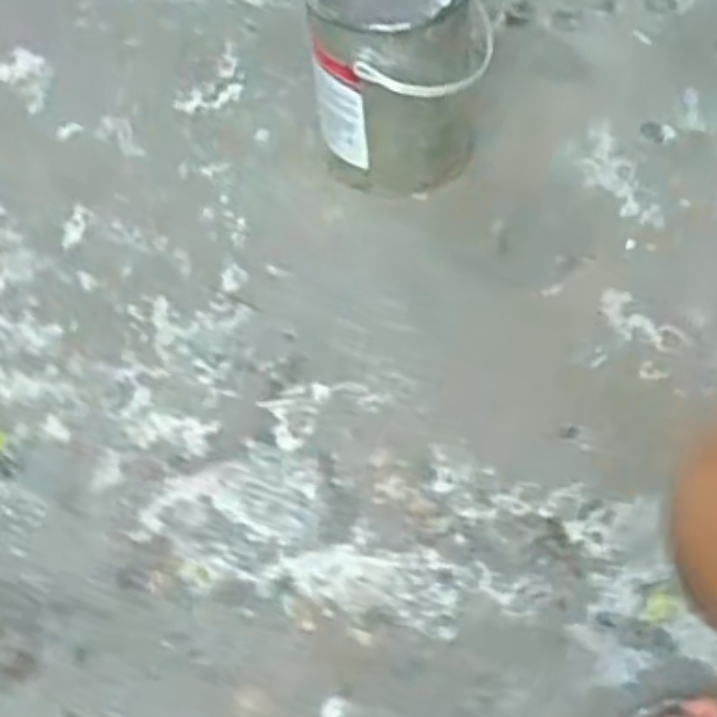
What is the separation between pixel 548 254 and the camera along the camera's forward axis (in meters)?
1.09

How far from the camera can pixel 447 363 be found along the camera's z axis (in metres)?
1.01

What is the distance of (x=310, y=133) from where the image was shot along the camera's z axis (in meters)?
1.22

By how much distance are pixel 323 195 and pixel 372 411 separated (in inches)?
11.25

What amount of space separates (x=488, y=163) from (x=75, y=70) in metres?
0.58

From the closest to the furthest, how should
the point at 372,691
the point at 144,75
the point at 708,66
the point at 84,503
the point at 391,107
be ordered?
the point at 372,691, the point at 84,503, the point at 391,107, the point at 708,66, the point at 144,75

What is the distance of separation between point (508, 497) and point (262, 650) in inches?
9.89

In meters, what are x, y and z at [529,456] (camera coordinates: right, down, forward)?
(0.157, 0.090, 0.946)

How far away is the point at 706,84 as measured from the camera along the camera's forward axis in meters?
1.24

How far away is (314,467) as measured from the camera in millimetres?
967

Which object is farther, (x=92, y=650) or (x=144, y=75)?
(x=144, y=75)

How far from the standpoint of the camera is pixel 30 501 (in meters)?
0.96

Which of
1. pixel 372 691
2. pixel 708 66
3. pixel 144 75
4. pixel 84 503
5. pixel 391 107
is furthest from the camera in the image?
pixel 144 75

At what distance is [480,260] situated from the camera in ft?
3.54

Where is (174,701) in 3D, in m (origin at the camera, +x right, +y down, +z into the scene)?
(-0.146, 0.275, 0.841)

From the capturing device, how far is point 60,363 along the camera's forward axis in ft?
3.49

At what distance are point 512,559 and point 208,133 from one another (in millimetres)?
635

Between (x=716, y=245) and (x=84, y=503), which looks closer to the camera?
(x=84, y=503)

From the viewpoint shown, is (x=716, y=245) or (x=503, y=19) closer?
(x=716, y=245)

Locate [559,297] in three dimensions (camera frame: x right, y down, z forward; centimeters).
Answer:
(20.5, -6.1, 105.8)

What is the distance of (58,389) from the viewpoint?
1.04 m

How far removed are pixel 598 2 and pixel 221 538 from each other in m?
0.87

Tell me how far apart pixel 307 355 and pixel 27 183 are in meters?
0.41
